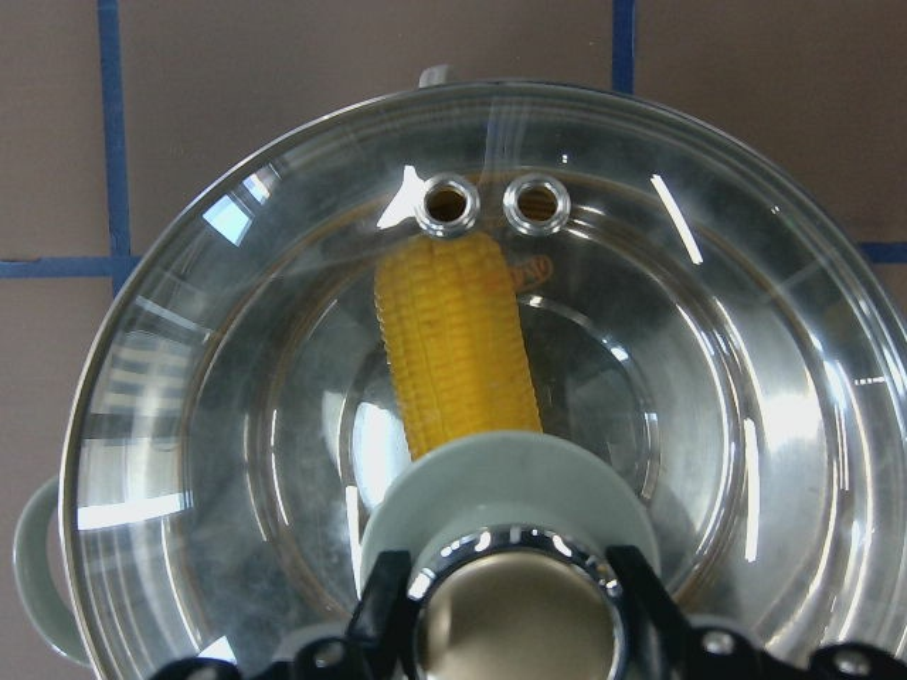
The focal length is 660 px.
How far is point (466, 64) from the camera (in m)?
0.299
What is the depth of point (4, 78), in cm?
30.8
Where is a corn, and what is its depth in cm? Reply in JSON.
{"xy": [445, 303], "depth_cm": 21.7}
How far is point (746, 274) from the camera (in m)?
0.210
